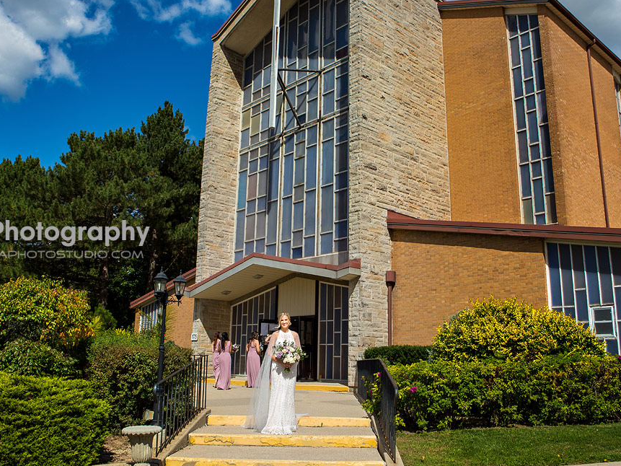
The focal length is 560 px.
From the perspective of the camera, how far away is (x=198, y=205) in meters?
31.6

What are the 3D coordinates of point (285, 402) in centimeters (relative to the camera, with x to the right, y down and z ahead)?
(-41, 269, 901)

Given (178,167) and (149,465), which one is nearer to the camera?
(149,465)

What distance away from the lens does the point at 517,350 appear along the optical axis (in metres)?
11.8

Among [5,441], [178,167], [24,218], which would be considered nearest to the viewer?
[5,441]

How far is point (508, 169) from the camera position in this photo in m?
17.8

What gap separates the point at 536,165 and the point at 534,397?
31.7 ft

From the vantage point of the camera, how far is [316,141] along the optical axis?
18.7 m

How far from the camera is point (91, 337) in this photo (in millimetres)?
15374

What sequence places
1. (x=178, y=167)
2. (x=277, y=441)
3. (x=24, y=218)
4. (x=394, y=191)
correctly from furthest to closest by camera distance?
(x=178, y=167), (x=24, y=218), (x=394, y=191), (x=277, y=441)

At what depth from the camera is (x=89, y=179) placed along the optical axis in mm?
26353

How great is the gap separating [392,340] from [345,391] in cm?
185

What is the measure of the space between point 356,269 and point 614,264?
6073 mm

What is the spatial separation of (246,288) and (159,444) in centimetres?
1217

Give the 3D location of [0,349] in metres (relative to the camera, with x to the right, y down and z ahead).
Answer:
(-7.17, 2.69, 12.82)

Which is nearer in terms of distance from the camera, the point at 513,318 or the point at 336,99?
the point at 513,318

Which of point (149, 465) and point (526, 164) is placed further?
point (526, 164)

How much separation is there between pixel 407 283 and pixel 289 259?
11.6ft

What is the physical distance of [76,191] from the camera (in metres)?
26.7

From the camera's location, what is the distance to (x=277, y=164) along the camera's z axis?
66.5 feet

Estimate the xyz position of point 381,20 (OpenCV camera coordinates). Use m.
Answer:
(2.26, -6.82, 17.71)

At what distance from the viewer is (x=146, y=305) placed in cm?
2599

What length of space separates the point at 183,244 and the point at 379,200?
16019mm
